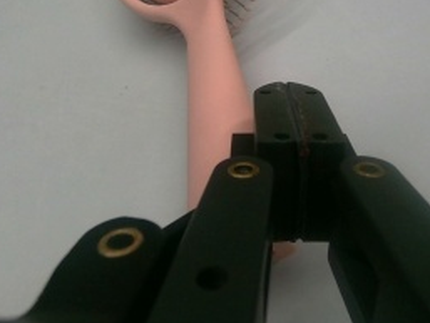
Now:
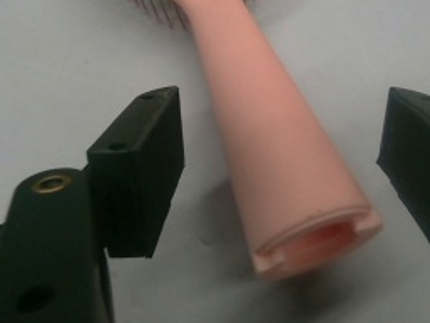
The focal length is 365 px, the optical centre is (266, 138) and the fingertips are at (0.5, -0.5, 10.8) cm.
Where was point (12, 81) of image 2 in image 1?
[68, 114]
